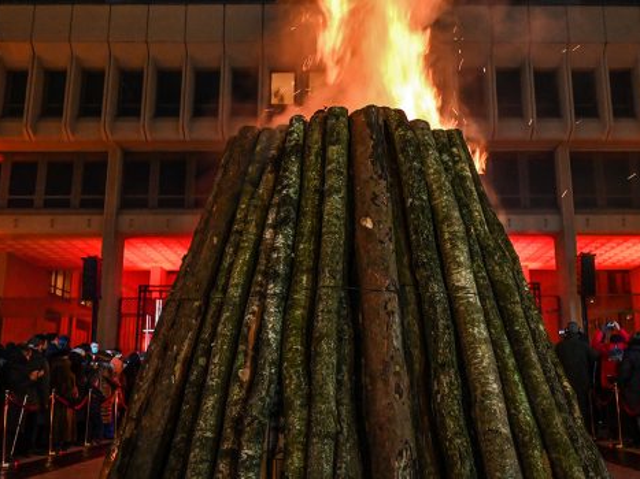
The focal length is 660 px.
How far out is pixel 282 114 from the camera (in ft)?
89.9

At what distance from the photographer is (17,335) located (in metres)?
29.4

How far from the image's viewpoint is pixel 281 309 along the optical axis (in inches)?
171

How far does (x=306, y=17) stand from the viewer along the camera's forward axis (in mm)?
27110

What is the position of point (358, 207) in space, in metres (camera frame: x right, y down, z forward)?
(0.28, -0.23, 4.75)

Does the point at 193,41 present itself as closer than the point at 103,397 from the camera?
No

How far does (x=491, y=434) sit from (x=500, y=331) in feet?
2.62

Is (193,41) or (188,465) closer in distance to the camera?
(188,465)

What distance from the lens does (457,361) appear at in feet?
13.8

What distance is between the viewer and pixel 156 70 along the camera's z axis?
90.5 ft

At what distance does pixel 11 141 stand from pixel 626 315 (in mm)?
25833

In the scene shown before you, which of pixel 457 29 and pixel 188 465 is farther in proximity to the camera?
pixel 457 29

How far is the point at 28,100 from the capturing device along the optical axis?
86.0ft

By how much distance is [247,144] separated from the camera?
557cm

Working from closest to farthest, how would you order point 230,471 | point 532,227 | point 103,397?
point 230,471, point 103,397, point 532,227

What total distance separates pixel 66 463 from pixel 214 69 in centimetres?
2036

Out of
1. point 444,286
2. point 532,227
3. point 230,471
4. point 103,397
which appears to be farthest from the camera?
point 532,227

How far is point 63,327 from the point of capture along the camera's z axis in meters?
32.9

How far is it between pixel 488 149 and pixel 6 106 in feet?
63.7

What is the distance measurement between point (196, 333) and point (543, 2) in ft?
83.1

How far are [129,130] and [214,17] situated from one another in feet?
18.3

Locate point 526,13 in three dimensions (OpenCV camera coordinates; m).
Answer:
(8.05, -8.82, 25.43)

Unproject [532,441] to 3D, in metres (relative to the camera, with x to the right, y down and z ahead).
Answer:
(1.28, 1.22, 3.95)
